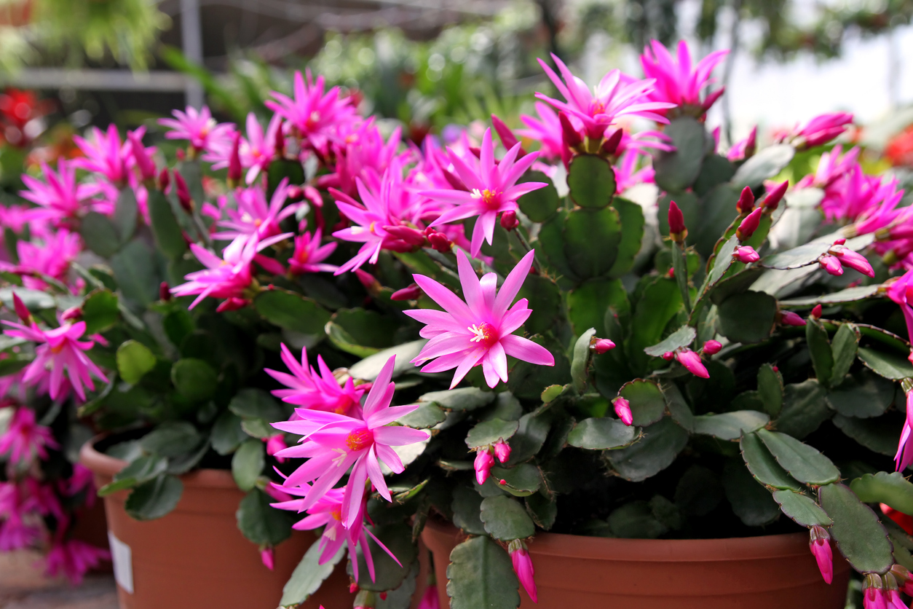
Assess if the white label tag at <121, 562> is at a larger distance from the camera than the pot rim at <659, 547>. Yes.
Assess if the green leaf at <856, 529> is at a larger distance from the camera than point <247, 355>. No.
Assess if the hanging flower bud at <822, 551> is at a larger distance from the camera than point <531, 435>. No.
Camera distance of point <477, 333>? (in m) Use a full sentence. The distance from the camera to point <477, 333> is 0.256 m.
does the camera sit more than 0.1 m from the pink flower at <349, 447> Yes.
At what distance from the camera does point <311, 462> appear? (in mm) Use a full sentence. Along the camera's viewing axis, point <311, 462> is 261 mm out.
